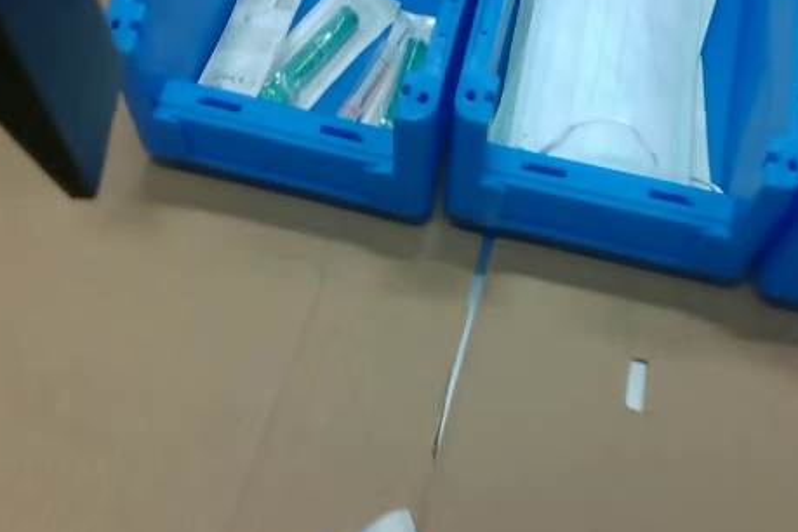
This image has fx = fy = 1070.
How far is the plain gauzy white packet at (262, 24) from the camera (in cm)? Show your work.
True size ≈ 3.2 cm
Edge pixels: (233, 11), (285, 35)
Size in pixels = √((285 − 233)² + (35 − 11)²) = 57 px
Distance = focal length × true size ÷ size in pixels = 1070 × 3.2 ÷ 57 = 60.1 cm
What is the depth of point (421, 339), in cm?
50.1
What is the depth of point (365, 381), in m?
0.484
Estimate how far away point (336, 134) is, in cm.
50.4
